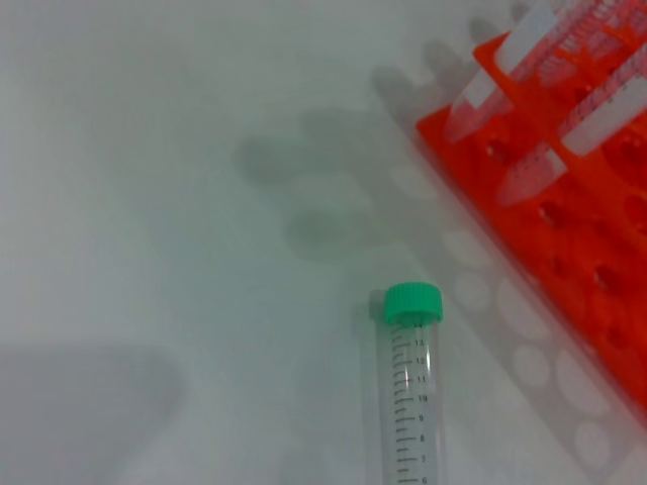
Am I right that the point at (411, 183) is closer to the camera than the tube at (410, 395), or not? No
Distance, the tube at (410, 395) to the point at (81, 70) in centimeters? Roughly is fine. Roughly 17 centimeters.
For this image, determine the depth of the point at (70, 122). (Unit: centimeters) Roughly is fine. I'd estimate 22 centimeters.
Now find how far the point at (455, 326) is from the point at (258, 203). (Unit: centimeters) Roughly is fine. My estimate is 9 centimeters.
